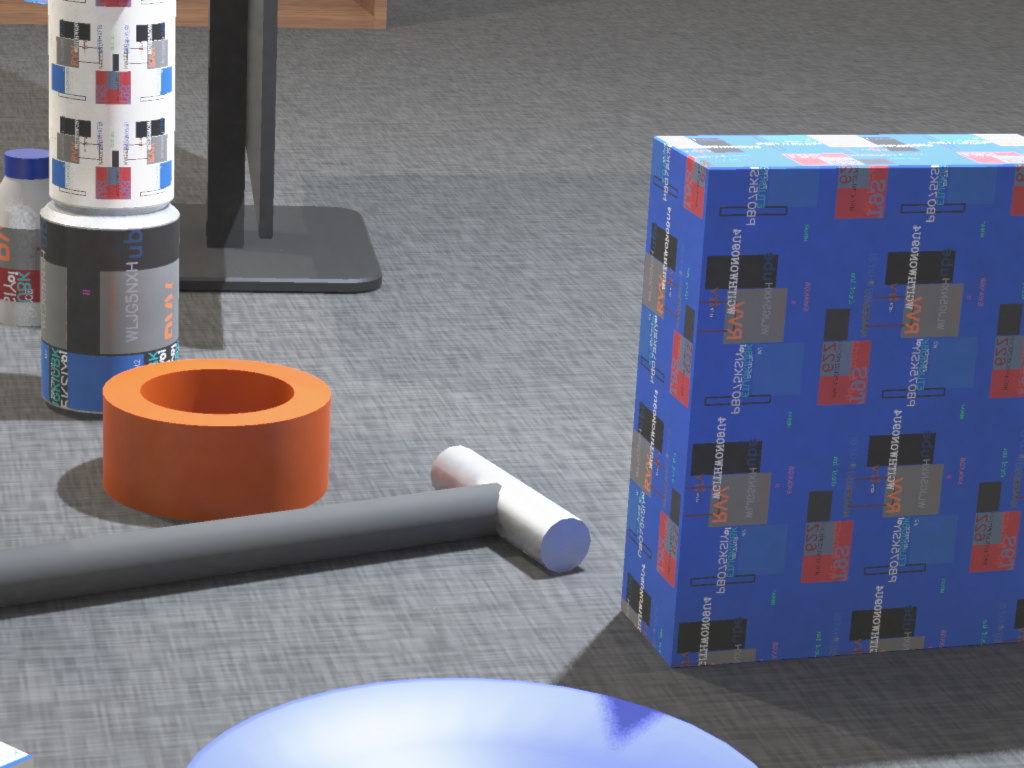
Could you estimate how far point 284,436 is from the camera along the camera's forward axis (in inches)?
43.83

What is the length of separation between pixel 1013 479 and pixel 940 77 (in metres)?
1.616

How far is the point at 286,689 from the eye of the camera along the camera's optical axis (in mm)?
933

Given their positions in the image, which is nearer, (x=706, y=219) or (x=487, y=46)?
(x=706, y=219)

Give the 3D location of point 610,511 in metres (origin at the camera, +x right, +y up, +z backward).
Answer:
(0.049, -0.063, -1.153)

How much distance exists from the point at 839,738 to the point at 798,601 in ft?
0.264

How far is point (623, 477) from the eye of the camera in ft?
3.948

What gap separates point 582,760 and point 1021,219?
0.292 metres

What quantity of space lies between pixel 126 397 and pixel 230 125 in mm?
471

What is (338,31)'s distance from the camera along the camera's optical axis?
264.2cm

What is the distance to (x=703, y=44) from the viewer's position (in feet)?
8.823

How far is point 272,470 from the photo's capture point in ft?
3.654

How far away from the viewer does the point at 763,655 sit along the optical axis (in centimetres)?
98.2

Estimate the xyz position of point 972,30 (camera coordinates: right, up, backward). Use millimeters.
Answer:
(579, 444, -2922)

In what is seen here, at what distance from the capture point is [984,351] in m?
0.969

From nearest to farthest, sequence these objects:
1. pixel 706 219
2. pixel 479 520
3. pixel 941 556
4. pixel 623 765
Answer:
pixel 623 765
pixel 706 219
pixel 941 556
pixel 479 520

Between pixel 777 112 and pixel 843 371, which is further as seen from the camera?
pixel 777 112

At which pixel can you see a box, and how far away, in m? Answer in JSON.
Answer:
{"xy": [829, 398], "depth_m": 0.955}
